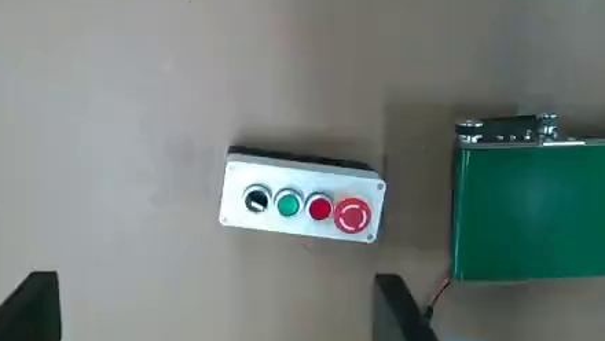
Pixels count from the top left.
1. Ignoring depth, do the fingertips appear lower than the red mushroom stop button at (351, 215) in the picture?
Yes.
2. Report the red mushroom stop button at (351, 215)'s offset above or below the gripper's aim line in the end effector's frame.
Shift 107 millimeters down.
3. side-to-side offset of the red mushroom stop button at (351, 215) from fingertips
Something like 107 millimeters to the right.
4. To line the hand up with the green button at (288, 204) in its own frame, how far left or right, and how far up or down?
You'd move 43 millimeters to the right and 98 millimeters down.
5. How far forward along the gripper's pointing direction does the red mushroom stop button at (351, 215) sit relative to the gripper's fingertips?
Something like 384 millimeters.
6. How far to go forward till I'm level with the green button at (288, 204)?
Roughly 390 millimeters.
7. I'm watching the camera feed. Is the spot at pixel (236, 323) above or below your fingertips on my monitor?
The spot at pixel (236, 323) appears below the fingertips in the photo.
